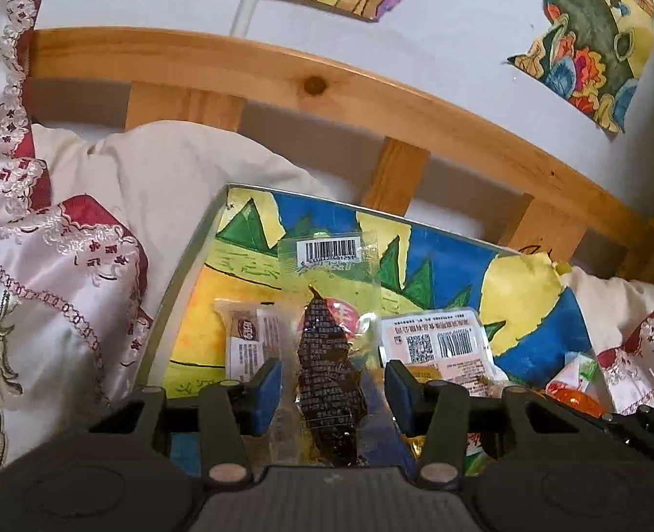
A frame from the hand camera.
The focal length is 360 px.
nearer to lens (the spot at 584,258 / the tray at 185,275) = tray at 185,275
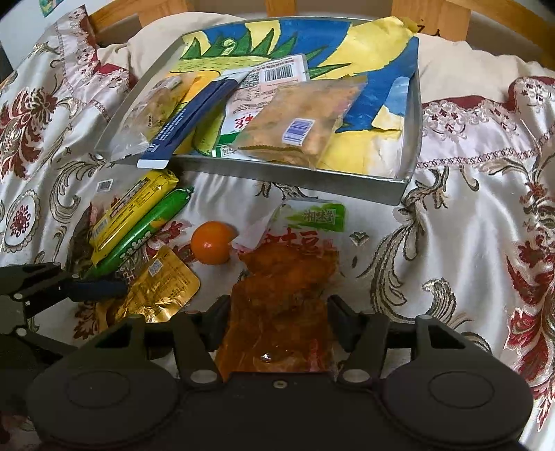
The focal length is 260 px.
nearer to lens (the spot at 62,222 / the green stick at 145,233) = green stick at 145,233
